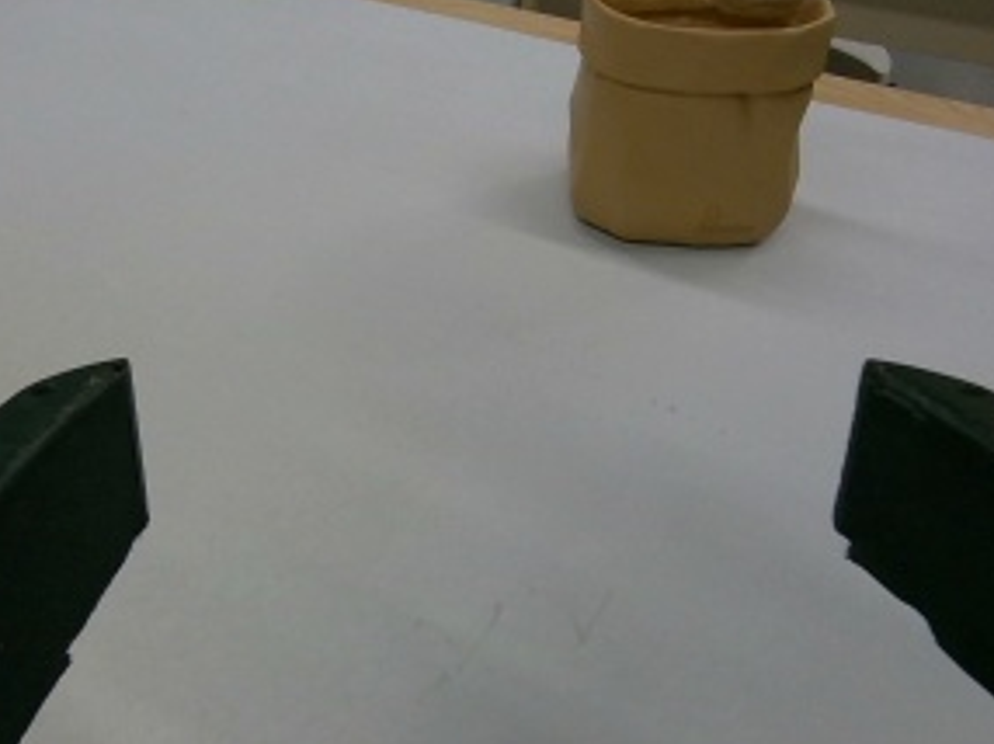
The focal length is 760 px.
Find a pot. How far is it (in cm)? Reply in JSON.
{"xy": [693, 112], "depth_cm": 23.3}
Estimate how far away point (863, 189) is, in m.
0.298
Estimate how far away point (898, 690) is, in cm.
15.0
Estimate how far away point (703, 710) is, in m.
0.147
